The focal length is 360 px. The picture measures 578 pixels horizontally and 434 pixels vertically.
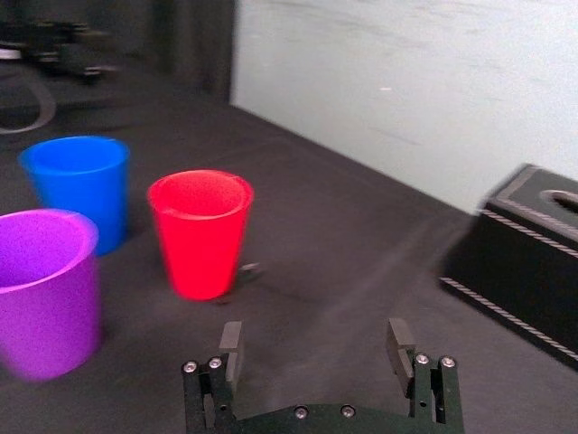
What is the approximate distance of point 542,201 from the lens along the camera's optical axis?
0.912ft

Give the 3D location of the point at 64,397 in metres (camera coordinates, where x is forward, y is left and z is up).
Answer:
(0.197, 0.128, -0.098)

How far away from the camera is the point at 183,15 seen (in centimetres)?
88.6

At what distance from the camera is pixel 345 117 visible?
2.786 ft

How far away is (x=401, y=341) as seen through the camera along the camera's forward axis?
161mm

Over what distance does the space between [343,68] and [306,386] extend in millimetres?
747

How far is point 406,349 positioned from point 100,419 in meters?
0.17

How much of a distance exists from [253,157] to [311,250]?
0.20 meters

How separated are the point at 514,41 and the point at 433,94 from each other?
0.499 feet

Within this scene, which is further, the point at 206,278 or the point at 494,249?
the point at 494,249

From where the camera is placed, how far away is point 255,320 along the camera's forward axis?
262 millimetres

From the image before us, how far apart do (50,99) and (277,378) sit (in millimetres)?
566

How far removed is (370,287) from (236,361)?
0.591 feet

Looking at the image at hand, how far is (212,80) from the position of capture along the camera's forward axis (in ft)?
3.22

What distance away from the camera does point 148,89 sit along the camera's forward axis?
0.66 m

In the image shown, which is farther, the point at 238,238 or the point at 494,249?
the point at 494,249

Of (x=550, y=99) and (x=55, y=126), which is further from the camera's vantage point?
(x=550, y=99)

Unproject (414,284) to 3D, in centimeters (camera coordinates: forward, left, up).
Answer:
(32.3, -11.1, -5.6)

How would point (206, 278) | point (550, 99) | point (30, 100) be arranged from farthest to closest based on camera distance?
1. point (550, 99)
2. point (30, 100)
3. point (206, 278)

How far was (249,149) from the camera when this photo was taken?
0.51 m

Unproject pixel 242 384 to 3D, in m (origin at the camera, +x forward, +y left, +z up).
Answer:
(0.220, 0.031, -0.100)

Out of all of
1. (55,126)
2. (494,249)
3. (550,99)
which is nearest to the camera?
(494,249)

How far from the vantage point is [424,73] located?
27.56 inches
